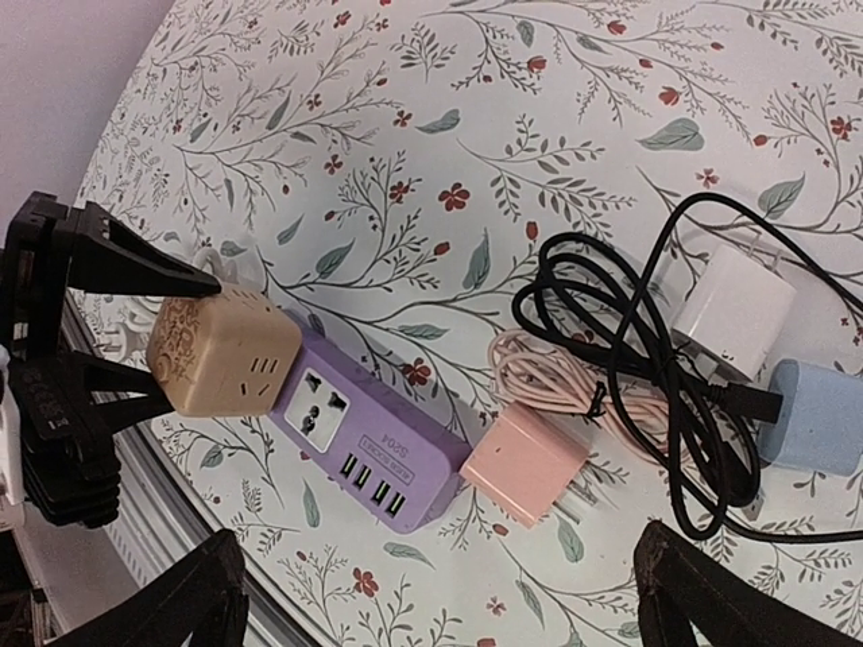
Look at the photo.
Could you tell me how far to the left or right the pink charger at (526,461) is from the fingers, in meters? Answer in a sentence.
The side offset from the fingertips to the pink charger at (526,461) works out to 0.039 meters right.

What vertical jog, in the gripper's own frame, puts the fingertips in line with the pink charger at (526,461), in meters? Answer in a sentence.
For the arm to point straight at the pink charger at (526,461), its up/down shift in the gripper frame is 0.045 meters down.

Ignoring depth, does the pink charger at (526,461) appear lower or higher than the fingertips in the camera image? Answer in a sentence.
In the camera image, the pink charger at (526,461) appears higher than the fingertips.

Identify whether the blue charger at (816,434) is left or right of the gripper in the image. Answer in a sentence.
Relative to the end effector, the blue charger at (816,434) falls on the right.

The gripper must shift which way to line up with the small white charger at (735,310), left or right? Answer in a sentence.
Relative to my fingers, the small white charger at (735,310) is on my right.

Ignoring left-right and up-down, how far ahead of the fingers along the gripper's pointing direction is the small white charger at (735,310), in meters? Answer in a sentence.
The approach-axis offset between the TCP and the small white charger at (735,310) is 0.079 meters.

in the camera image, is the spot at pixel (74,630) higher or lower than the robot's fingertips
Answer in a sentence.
In the camera image, the spot at pixel (74,630) appears lower than the robot's fingertips.

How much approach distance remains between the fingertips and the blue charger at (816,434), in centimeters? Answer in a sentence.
In the pointing direction, the distance still to close between the jaws and the blue charger at (816,434) is 3.8 centimeters.

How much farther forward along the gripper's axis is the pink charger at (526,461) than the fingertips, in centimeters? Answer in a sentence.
Ignoring sideways offset, the pink charger at (526,461) is ahead of the fingertips along the approach axis by 8.1 centimeters.

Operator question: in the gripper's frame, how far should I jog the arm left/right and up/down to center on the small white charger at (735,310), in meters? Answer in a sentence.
The in-plane displacement from the gripper axis to the small white charger at (735,310) amounts to 0.118 meters right and 0.026 meters up.

